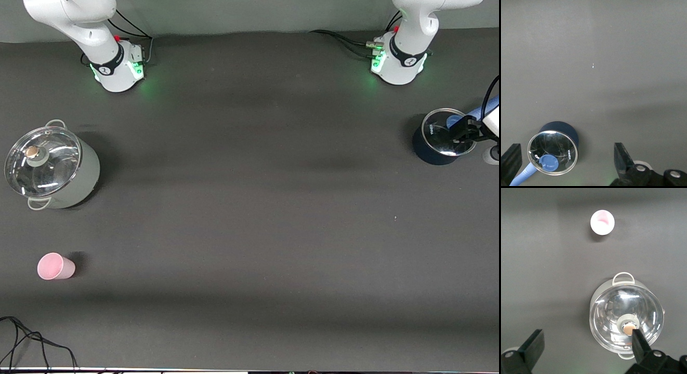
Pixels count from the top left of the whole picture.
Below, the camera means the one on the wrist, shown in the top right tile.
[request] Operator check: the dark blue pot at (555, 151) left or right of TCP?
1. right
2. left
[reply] 2.
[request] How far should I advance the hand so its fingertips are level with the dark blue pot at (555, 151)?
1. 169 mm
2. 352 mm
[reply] 2.
